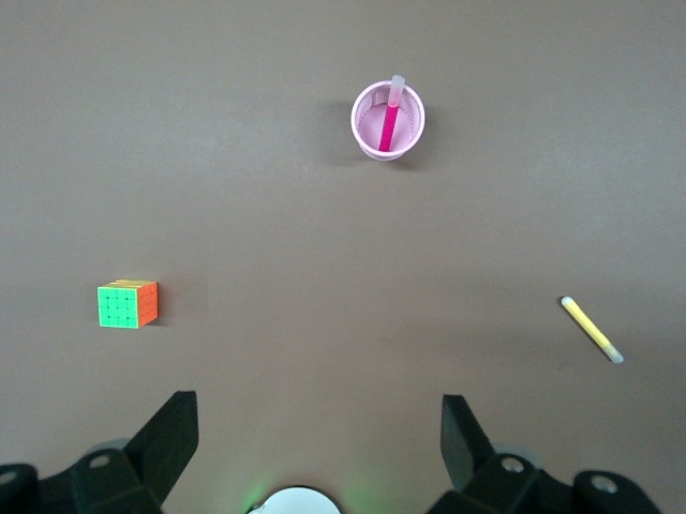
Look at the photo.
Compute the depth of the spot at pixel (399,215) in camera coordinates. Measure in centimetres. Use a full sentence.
In camera coordinates, the spot at pixel (399,215) has a depth of 61.8 cm.
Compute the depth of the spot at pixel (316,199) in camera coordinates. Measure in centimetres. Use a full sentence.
Measured from the camera, the spot at pixel (316,199) is 62.0 cm away.
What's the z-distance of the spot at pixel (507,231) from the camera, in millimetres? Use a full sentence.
The distance between the lens and the spot at pixel (507,231) is 613 mm.
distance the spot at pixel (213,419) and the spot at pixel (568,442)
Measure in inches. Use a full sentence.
Taking depth into account, the spot at pixel (213,419) and the spot at pixel (568,442) are 22.6 in apart.
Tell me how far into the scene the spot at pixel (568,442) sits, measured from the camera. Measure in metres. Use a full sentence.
In this image, the depth of the spot at pixel (568,442) is roughly 0.657 m.
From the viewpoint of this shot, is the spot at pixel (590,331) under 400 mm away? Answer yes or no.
No
